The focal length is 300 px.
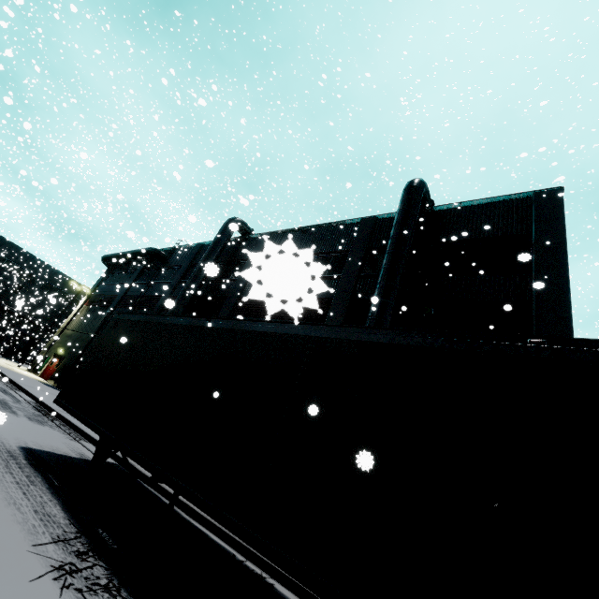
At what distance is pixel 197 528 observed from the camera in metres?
6.72

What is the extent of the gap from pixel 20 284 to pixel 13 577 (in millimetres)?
61608

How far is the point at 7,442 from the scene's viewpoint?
25.0ft

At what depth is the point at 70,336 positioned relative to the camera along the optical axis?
29.8 meters

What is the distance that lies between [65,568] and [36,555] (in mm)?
417

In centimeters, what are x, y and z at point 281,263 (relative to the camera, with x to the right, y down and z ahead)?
(-4, -8, 67)

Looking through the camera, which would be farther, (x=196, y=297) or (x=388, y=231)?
(x=196, y=297)

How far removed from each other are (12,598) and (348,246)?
16355 millimetres

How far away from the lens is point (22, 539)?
157 inches

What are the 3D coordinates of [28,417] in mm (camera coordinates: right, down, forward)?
(-10142, 4432, 11211)

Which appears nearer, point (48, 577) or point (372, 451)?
point (372, 451)

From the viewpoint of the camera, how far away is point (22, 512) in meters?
4.66

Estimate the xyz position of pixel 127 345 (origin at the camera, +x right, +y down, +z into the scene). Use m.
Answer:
(-4.41, 1.19, 7.68)

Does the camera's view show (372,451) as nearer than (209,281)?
Yes

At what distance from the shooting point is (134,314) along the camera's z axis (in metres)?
8.69

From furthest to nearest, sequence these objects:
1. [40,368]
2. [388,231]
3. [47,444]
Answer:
[40,368]
[388,231]
[47,444]

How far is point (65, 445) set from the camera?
377 inches

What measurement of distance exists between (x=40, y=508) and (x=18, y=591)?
2.36 m

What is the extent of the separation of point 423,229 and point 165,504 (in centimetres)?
1497

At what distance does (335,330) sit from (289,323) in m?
0.96

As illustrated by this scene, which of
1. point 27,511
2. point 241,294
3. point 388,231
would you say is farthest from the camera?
point 241,294

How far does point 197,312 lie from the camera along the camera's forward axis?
21.0 m

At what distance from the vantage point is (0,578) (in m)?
3.21
